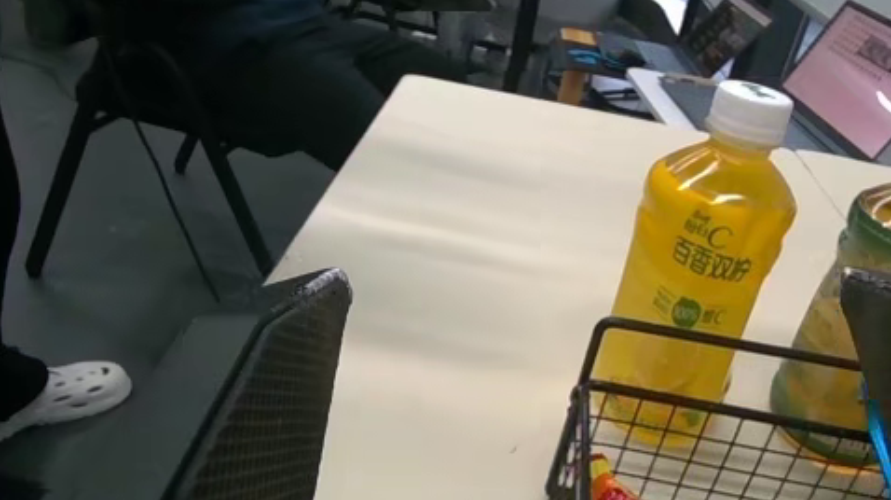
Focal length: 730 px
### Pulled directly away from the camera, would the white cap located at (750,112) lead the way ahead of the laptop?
no

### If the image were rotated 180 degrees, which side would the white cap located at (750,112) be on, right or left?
left

